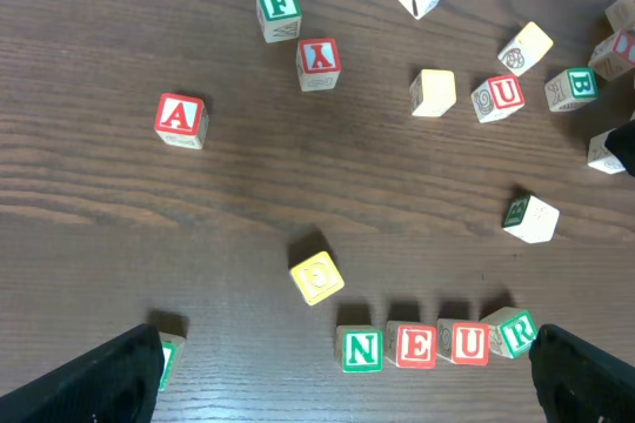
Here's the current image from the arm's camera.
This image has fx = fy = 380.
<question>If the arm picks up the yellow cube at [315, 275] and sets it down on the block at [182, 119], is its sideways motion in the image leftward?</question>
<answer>yes</answer>
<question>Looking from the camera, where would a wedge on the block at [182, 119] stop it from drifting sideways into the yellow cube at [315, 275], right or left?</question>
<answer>right</answer>
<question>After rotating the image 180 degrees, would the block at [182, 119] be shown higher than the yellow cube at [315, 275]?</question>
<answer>no</answer>
